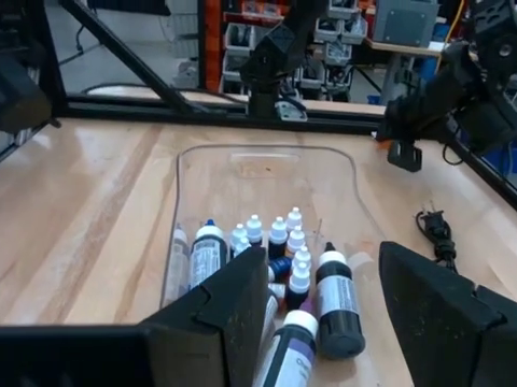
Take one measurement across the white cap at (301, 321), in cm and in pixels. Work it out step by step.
Physical size ≈ 2.4 cm
Edge pixels: (287, 315), (316, 328)
Size in the image = √((316 - 287)² + (328 - 315)²) = 32 px
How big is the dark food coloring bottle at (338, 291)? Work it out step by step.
Physical size ≈ 9.4 cm
Edge pixels: (337, 251), (342, 358)
Size in the image = √((342 - 337)² + (358 - 251)²) = 107 px
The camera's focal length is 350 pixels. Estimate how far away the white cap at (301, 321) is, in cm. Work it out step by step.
Depth = focal length · physical size / size in the image = 350 · 2.4 / 32 = 26.2 cm
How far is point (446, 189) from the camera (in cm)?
52.5
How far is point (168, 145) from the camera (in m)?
0.542
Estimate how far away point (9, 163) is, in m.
0.452
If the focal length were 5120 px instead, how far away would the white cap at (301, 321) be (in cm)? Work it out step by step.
Depth = focal length · physical size / size in the image = 5120 · 2.4 / 32 = 384.0 cm
